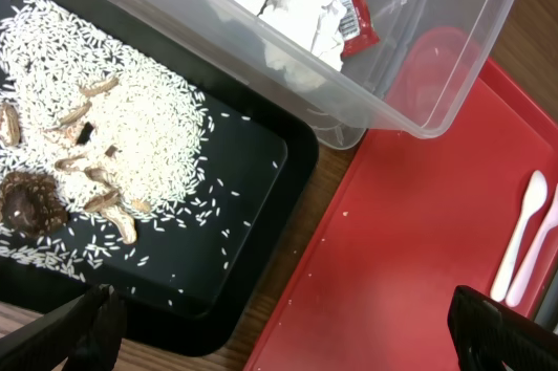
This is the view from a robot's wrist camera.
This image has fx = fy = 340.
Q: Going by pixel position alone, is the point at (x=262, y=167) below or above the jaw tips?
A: The point at (x=262, y=167) appears above the jaw tips in the image.
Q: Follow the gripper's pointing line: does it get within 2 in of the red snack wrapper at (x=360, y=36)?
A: nope
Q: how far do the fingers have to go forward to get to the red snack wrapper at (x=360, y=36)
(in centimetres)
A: 24.2 cm ahead.
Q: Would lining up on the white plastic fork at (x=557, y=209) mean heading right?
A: yep
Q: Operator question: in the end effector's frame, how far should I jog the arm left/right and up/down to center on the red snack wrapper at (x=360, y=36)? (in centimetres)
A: The gripper should go 6.2 cm right and 5.8 cm up.
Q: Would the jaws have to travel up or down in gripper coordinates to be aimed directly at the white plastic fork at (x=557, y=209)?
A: You'd move down.
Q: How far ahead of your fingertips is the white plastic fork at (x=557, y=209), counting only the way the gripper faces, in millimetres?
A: 276 mm along the approach axis.
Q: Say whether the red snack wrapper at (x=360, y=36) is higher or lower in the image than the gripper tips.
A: The red snack wrapper at (x=360, y=36) is higher in the image.
